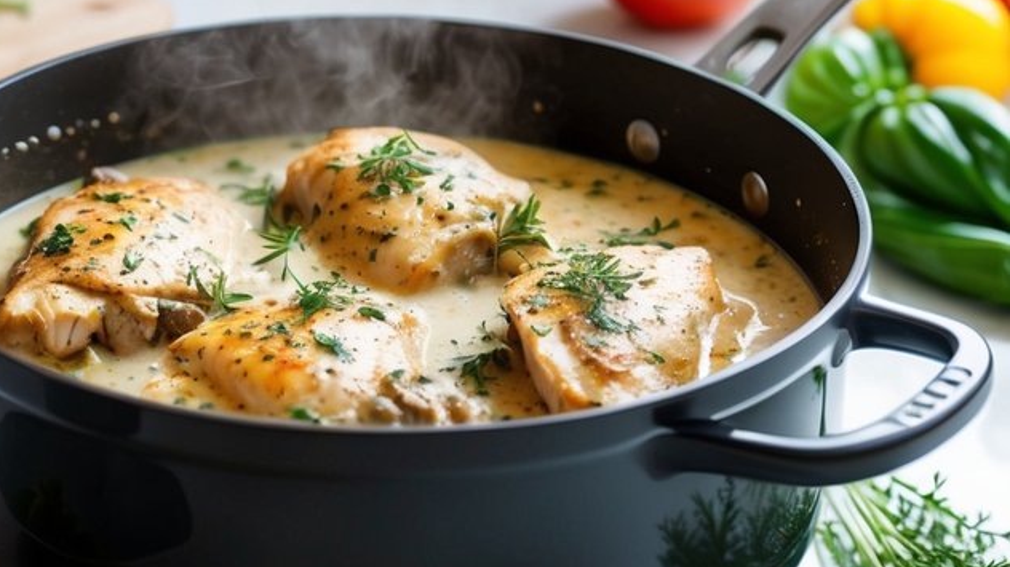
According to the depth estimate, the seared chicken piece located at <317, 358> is 104.5 centimetres from the camera.
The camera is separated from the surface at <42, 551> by 101.5 centimetres.
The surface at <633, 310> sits 107.7 centimetres from the camera.
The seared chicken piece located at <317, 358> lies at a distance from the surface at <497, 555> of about 9.5 centimetres.
